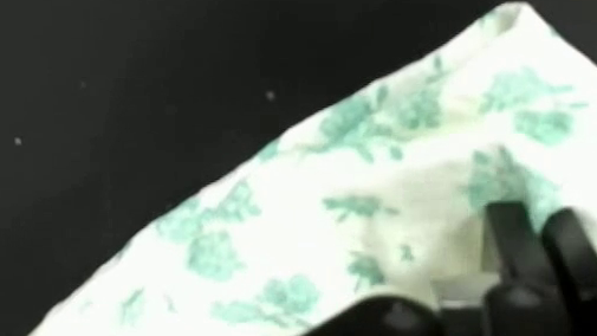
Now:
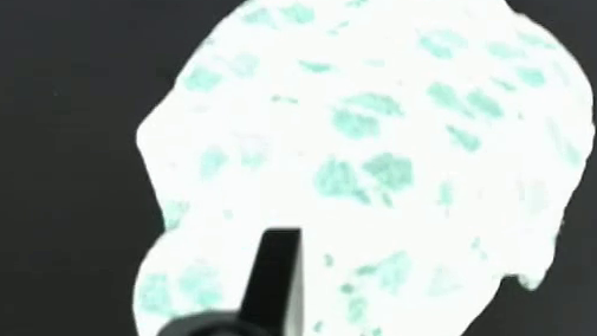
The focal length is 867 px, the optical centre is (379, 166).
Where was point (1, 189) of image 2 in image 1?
out of view
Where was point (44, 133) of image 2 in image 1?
out of view
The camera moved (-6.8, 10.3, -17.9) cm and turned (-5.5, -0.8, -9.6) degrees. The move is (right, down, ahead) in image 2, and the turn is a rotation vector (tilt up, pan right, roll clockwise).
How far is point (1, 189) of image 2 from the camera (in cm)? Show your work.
In image 1: out of view, so can't triangulate
Depth by eye ≈ 46.8 cm
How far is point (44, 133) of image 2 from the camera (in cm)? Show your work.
In image 1: out of view, so can't triangulate
Depth by eye ≈ 44.9 cm
